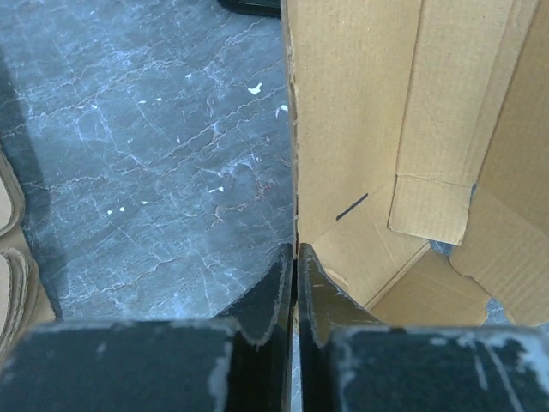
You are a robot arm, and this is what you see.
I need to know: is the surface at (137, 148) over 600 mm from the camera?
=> no
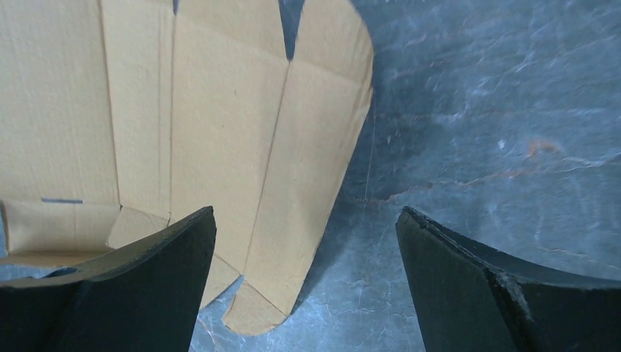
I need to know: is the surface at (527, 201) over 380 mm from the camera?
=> no
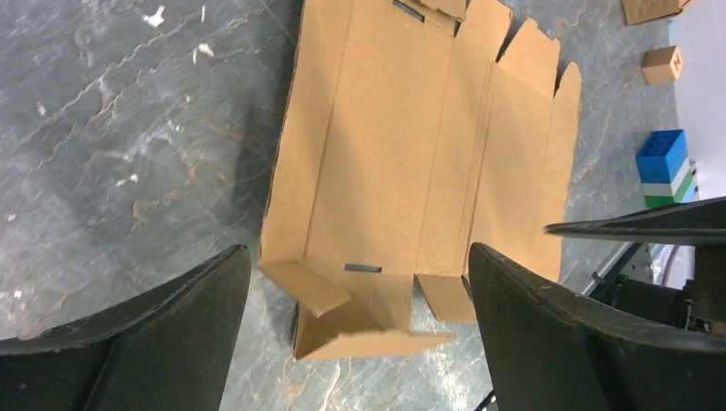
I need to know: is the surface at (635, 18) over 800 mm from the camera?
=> no
